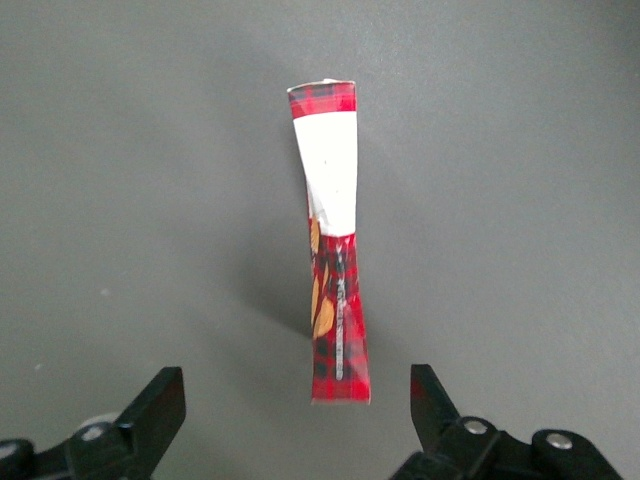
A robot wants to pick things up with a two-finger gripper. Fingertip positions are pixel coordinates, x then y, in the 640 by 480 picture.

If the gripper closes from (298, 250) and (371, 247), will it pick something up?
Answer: Yes

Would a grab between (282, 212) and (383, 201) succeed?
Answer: Yes

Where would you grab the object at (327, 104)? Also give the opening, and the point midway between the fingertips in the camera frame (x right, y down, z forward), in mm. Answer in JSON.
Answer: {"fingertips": [[297, 250], [372, 246]], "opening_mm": 52, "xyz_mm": [8, 2, 270]}

